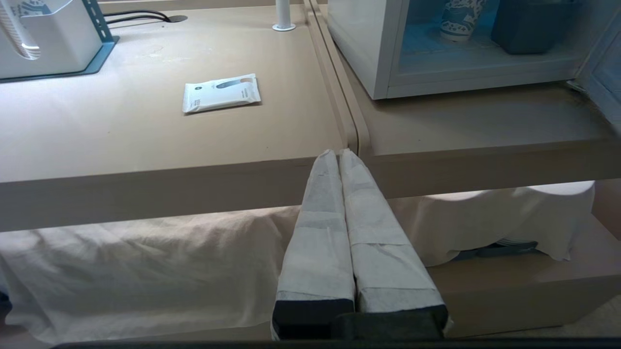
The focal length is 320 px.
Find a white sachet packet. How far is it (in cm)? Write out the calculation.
Position in the image: (234, 91)
Endpoints: (184, 99), (257, 87)
Size in the image = sqrt((257 - 184)^2 + (99 - 87)^2) = 74 px
Physical size: about 12.3 cm
Distance from the camera = focal length * physical size / size in the image = 320 * 12.3 / 74 = 53.2 cm
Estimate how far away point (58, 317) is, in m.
0.757
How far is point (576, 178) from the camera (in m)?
0.508
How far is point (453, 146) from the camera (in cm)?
43.5
